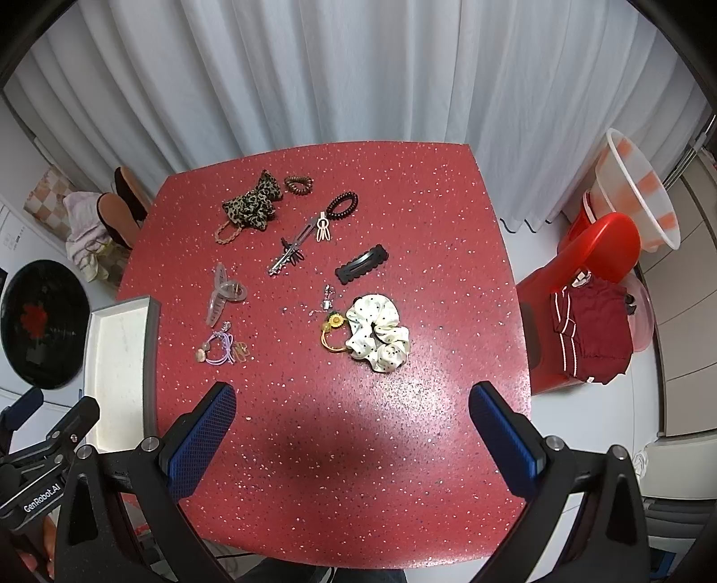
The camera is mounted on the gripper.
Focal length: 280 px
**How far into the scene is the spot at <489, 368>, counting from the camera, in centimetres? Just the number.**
33.6

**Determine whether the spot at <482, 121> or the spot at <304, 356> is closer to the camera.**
spot at <304, 356>

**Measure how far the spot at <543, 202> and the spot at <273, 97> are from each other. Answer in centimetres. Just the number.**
103.0

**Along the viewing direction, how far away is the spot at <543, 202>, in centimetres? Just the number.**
85.5

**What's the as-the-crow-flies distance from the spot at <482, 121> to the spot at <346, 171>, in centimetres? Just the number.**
45.0

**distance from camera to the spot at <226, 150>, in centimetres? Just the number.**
74.9

